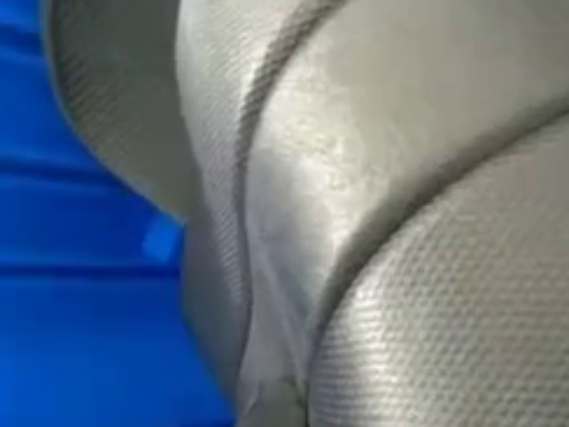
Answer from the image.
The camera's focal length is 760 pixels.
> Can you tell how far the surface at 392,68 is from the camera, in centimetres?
About 9.1 cm.
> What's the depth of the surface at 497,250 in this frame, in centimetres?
About 7.6 cm.
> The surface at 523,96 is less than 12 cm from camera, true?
Yes.
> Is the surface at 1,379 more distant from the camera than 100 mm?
Yes.
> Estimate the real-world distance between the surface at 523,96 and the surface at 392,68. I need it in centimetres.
About 1.5 cm.
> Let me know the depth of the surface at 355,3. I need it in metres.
About 0.097 m.
